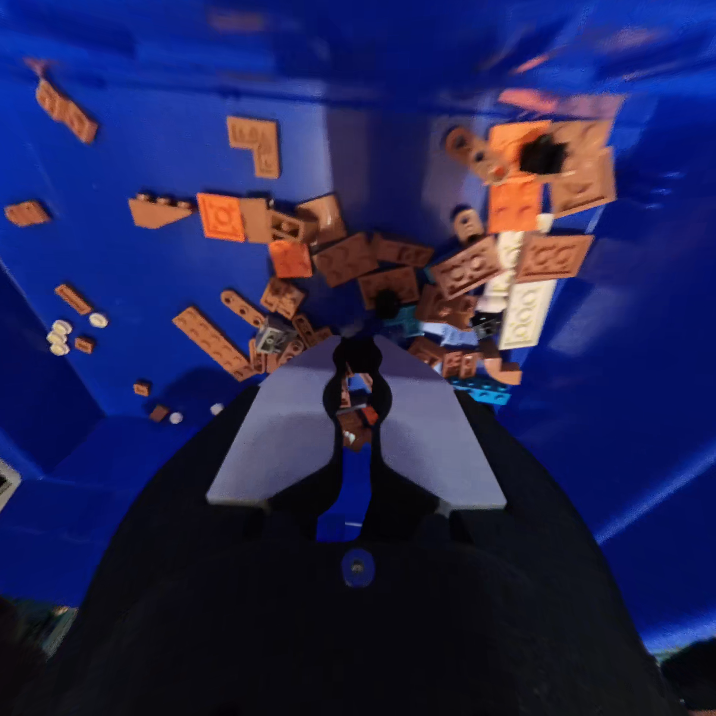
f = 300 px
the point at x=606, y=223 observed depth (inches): 4.1
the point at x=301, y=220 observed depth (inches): 4.3
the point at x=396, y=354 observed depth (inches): 4.5
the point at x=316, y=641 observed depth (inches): 1.7
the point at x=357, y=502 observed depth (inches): 7.2
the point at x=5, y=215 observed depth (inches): 5.2
